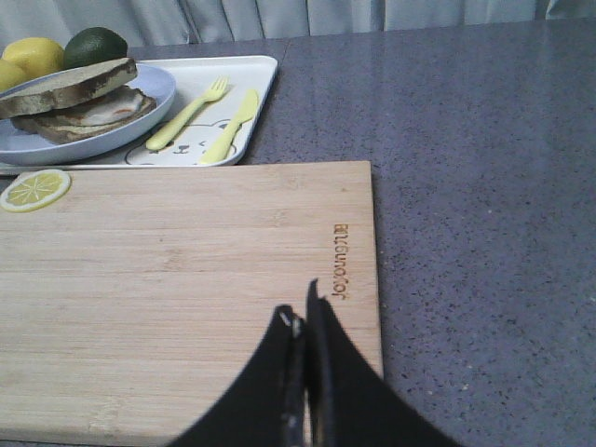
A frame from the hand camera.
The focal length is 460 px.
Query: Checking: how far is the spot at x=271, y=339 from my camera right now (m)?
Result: 0.094 m
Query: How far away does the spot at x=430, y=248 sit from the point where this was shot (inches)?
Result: 13.0 in
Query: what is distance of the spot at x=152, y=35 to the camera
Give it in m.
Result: 0.747 m
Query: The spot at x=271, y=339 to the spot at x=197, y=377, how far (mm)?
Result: 178 mm
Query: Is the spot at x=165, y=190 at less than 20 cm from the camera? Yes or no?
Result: no
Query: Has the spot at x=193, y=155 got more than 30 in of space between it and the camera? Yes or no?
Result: no
